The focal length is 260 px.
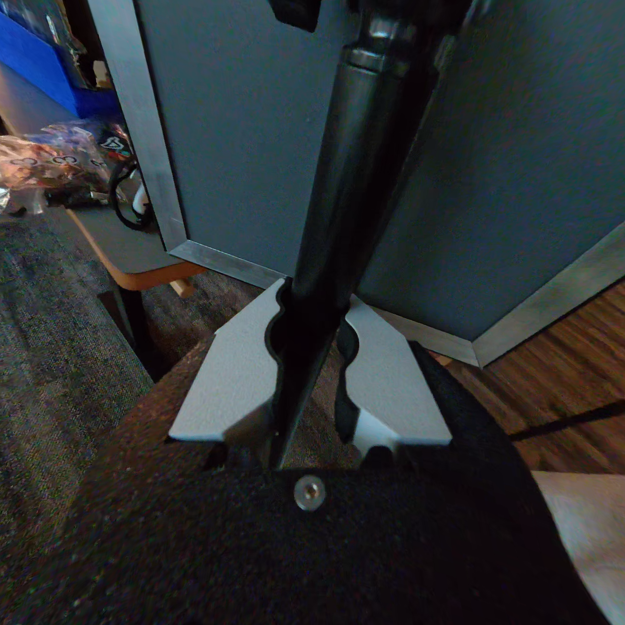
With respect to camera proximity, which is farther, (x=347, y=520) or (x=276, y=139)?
(x=276, y=139)

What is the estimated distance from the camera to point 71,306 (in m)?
1.02

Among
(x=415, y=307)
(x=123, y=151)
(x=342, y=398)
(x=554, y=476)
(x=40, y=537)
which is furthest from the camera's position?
(x=40, y=537)

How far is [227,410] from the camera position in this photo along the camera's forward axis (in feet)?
0.23

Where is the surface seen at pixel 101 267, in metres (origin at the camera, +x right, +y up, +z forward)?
(-0.942, 0.201, 1.171)

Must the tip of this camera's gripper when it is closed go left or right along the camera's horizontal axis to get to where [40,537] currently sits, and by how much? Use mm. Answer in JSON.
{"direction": "left", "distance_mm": 664}

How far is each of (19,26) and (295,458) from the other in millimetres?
1198

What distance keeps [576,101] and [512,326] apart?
10.8 centimetres

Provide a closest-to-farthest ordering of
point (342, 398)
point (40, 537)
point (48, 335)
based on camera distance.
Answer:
1. point (342, 398)
2. point (40, 537)
3. point (48, 335)

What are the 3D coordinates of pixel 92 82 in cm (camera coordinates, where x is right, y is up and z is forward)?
(-37.0, 38.6, 44.0)

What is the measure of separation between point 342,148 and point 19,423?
1157 millimetres

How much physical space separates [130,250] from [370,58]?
0.40m

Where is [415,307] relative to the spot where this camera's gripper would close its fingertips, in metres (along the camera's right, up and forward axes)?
(0.064, -0.011, 0.010)

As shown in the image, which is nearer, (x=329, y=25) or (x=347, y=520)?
(x=347, y=520)

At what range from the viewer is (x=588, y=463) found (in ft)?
4.47

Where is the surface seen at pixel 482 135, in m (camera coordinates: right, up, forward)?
(0.061, 0.064, 0.094)

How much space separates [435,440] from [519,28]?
10.5 cm

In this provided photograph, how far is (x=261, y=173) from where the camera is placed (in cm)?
11.3

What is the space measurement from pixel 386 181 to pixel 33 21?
752 millimetres

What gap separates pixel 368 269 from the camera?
0.15 meters

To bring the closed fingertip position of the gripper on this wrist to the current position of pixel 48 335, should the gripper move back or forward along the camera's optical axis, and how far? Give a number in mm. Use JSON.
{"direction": "forward", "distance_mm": 775}

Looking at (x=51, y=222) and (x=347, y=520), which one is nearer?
(x=347, y=520)

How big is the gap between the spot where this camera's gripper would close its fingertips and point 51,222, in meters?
1.69

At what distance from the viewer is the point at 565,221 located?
0.361 feet

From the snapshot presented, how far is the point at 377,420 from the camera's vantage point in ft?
0.22

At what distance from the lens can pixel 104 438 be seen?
2.619ft

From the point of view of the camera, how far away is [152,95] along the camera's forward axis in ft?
0.32
